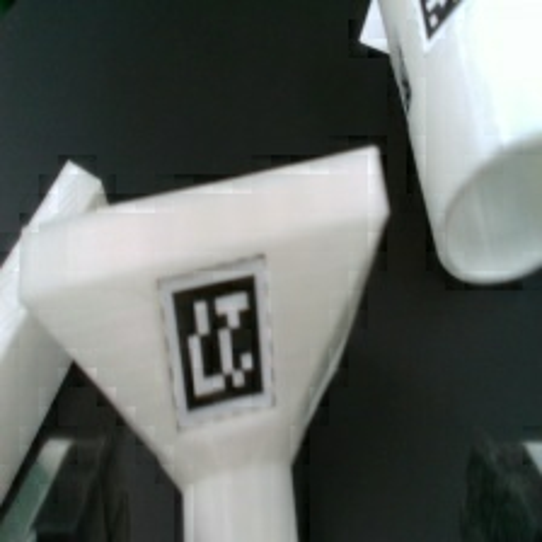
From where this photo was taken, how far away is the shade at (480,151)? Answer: Looks like 144 mm.
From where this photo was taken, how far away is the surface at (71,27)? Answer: Looks like 274 mm.
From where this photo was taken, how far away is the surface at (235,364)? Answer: Looks like 96 mm.
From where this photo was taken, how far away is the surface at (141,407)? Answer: Looks like 96 mm.
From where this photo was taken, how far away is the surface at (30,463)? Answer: Looks like 158 mm.
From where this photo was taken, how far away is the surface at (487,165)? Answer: Looks like 144 mm.
